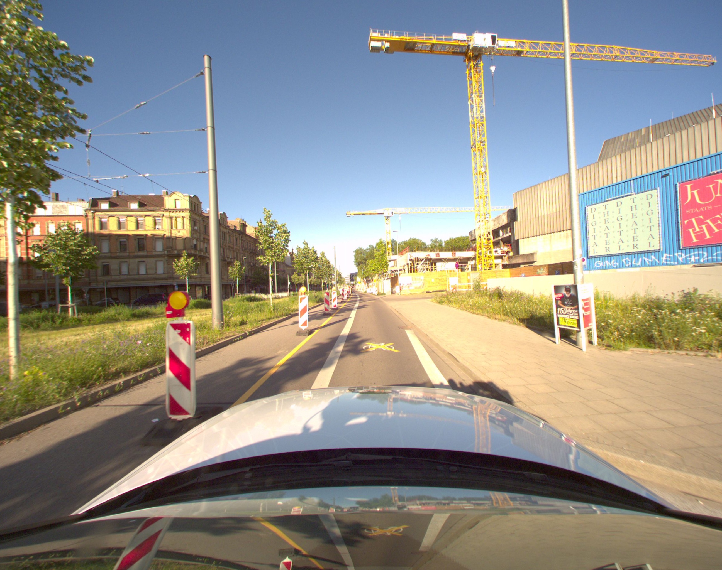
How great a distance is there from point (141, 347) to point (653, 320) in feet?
34.7

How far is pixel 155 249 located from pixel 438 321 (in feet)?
180

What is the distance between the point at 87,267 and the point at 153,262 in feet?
123

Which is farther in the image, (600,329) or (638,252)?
(638,252)

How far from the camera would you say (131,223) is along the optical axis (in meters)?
46.8

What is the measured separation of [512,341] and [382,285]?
36637mm

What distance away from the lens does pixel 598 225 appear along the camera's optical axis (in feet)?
73.2

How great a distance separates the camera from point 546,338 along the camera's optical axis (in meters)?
6.35

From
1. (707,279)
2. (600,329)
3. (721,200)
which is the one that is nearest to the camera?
(600,329)

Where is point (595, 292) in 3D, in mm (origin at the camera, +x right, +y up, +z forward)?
(7746, -312, 9109)

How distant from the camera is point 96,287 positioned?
44.5m

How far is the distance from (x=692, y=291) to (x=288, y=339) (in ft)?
36.5

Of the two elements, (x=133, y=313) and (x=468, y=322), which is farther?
(x=133, y=313)

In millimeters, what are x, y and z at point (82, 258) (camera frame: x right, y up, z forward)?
(-16310, 1392, 15554)

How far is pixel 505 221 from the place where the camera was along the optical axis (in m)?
57.8

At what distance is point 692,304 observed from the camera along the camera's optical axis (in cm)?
637

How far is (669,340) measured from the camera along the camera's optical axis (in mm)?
4711

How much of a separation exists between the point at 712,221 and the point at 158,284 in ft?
209

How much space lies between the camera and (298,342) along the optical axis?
7700 mm

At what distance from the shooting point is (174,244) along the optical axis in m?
47.7

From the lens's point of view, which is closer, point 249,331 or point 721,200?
point 249,331

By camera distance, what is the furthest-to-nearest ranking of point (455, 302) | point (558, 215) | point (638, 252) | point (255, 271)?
point (255, 271) > point (558, 215) > point (638, 252) > point (455, 302)

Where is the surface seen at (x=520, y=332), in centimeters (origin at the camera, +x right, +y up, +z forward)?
(422, -132, 738)
